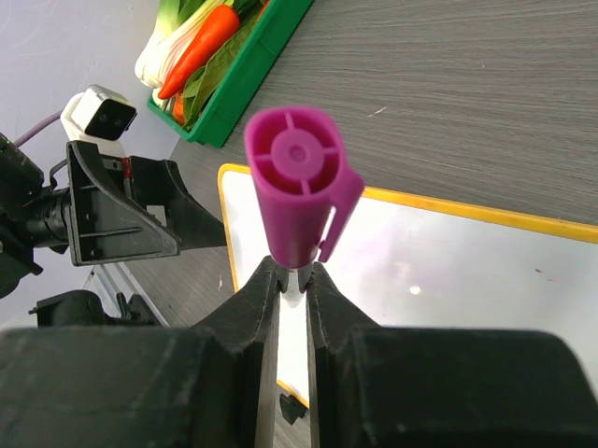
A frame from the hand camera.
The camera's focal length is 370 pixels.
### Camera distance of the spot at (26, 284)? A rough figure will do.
About 27 inches.

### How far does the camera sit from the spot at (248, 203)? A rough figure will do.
About 11 inches.

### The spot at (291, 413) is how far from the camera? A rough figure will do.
About 13 inches.

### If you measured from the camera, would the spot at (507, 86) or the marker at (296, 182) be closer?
The marker at (296, 182).

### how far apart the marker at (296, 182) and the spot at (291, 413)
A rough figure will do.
About 13 inches.

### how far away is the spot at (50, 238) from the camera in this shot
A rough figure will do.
About 14 inches.

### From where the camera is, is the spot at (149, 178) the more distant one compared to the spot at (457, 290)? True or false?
True.

